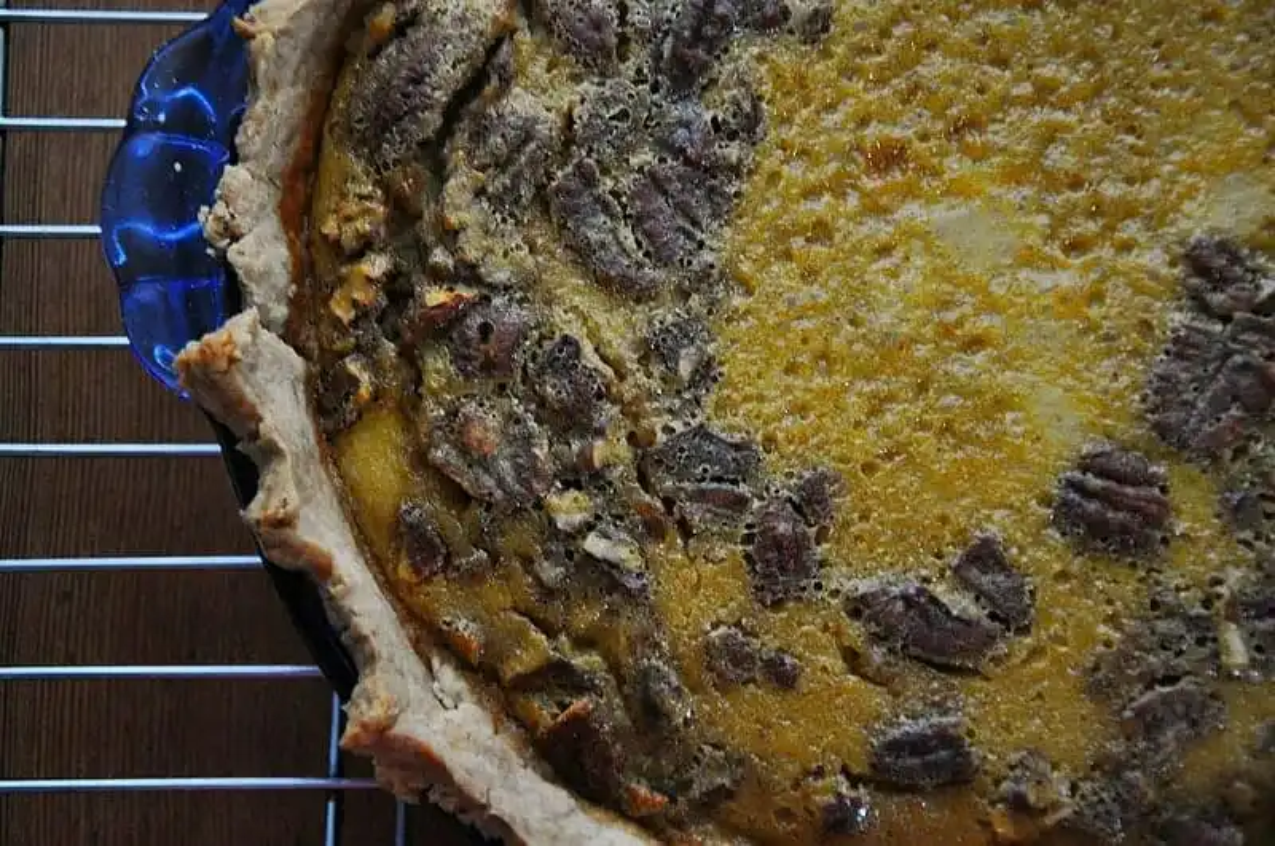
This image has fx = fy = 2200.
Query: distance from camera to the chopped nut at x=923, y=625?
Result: The camera is 347 millimetres from the chopped nut at x=923, y=625.
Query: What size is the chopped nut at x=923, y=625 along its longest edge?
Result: I'd say 25 millimetres.
